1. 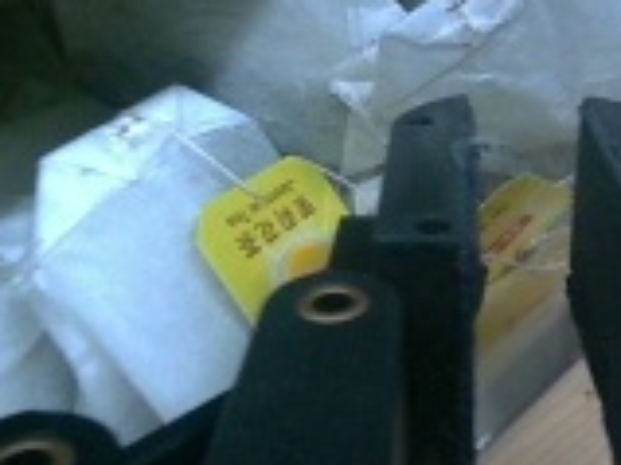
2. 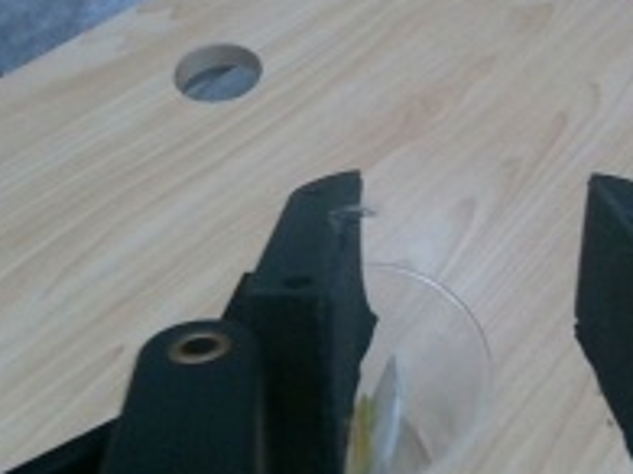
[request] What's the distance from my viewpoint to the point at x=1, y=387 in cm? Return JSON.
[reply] {"estimate_cm": 31.4}
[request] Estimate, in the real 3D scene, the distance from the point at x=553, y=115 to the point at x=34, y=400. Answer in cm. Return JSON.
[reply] {"estimate_cm": 29.1}
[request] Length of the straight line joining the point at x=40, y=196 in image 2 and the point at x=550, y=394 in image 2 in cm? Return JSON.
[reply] {"estimate_cm": 26.4}
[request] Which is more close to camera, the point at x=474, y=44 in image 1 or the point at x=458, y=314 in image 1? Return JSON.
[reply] {"estimate": "point at x=458, y=314 in image 1"}
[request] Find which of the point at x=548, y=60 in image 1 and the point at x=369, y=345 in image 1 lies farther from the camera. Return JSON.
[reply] {"estimate": "point at x=548, y=60 in image 1"}
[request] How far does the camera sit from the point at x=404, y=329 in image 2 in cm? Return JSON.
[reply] {"estimate_cm": 23.0}
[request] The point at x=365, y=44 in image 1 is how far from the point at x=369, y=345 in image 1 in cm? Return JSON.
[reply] {"estimate_cm": 6.1}
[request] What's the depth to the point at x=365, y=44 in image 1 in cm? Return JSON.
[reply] {"estimate_cm": 11.7}
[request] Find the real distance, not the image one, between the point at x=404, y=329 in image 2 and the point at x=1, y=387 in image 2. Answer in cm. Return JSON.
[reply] {"estimate_cm": 18.2}
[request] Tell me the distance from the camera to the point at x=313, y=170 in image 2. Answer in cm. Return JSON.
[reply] {"estimate_cm": 36.9}
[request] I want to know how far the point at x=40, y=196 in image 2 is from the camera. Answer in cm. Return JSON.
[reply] {"estimate_cm": 37.2}
